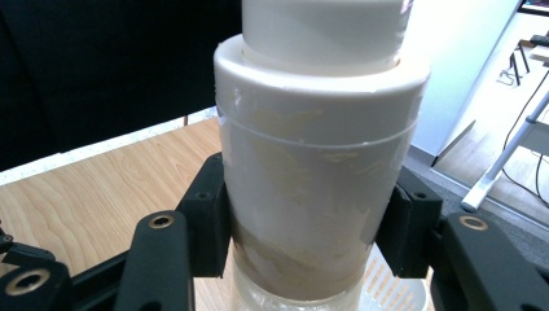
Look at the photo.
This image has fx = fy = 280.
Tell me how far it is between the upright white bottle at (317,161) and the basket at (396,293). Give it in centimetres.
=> Measured in 3D, the distance from the upright white bottle at (317,161) to the basket at (396,293) is 26.5 centimetres.
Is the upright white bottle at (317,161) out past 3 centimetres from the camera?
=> Yep
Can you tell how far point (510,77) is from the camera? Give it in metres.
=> Along the camera's viewing axis, point (510,77) is 3.254 metres out.
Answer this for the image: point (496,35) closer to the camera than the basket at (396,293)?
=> Nope
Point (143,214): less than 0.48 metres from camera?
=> Yep
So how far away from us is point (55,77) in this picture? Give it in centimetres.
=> In this image, the depth of point (55,77) is roughly 98.1 centimetres.
